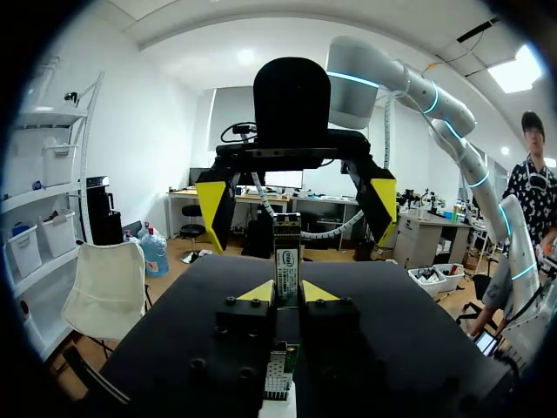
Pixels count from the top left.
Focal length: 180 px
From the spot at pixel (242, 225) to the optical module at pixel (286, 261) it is 307 centimeters.
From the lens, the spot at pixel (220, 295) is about 37 centimeters away.
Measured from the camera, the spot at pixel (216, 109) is 271 centimeters away.
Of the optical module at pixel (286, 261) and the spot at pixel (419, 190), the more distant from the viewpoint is the spot at pixel (419, 190).
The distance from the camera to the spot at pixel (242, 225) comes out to 307 centimeters.
